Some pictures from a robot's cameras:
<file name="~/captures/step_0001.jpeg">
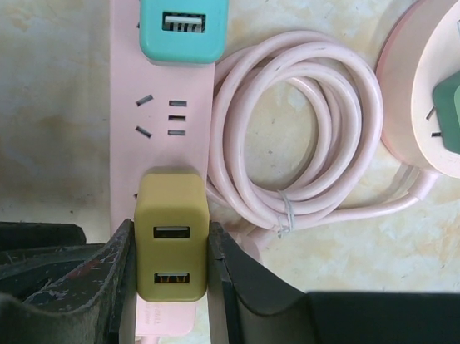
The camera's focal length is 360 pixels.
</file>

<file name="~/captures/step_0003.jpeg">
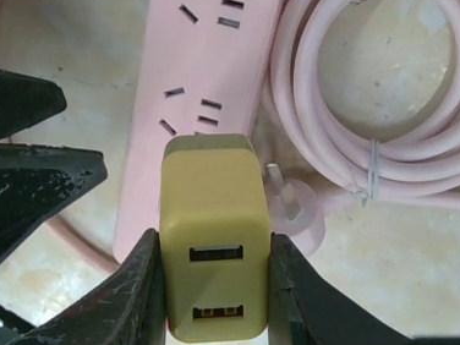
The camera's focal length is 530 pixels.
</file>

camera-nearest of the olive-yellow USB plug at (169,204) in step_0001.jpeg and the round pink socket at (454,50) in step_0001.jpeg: olive-yellow USB plug
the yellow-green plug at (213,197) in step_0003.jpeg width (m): 0.025
